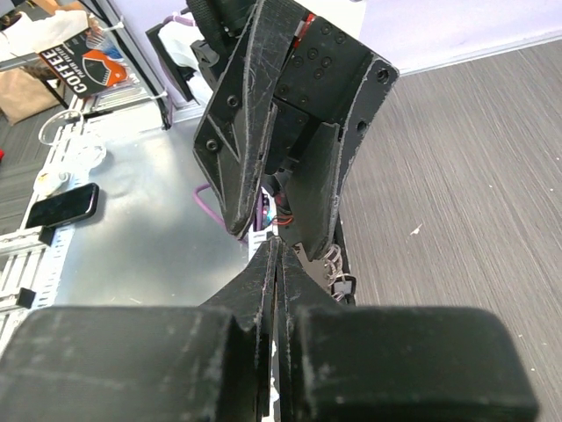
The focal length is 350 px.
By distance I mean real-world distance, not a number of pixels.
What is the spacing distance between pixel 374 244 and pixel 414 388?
1.518ft

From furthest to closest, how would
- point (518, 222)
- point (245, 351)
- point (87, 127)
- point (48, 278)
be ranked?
1. point (87, 127)
2. point (48, 278)
3. point (518, 222)
4. point (245, 351)

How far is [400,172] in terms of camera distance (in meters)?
0.526

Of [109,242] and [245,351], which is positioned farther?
[109,242]

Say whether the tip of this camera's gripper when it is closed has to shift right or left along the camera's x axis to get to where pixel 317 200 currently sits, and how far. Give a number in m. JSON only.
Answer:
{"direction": "right", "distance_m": 0.022}

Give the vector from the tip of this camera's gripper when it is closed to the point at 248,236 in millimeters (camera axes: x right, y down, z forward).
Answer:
(-50, 23, 382)

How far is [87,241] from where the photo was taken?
0.602 m

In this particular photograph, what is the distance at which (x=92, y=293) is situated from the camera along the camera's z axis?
1.784 ft

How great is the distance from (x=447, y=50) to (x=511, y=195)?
0.352m

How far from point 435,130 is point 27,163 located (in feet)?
7.867

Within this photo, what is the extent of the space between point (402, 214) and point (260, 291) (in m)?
0.437

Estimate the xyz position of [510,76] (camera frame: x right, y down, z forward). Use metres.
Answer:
(0.385, -0.225, 0.573)

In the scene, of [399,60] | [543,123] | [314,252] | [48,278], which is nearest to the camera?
[314,252]

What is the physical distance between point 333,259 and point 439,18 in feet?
1.629

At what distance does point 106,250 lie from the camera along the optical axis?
583mm

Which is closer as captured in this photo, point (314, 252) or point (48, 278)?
point (314, 252)

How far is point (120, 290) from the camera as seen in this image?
534mm

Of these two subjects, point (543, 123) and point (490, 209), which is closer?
point (490, 209)

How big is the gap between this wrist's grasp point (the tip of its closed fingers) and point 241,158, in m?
0.053

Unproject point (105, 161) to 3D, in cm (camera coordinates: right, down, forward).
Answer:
(-36.3, -10.1, 70.2)

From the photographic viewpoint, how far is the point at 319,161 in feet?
0.669

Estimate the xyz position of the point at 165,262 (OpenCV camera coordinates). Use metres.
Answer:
(-0.185, 0.082, 0.542)

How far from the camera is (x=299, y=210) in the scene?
0.688 feet

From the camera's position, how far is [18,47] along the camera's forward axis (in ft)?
3.233

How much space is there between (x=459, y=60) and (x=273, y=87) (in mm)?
595

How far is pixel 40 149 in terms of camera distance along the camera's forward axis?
214.1cm

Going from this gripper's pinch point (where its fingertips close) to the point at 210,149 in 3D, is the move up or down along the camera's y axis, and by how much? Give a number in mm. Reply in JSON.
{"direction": "up", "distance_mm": 55}
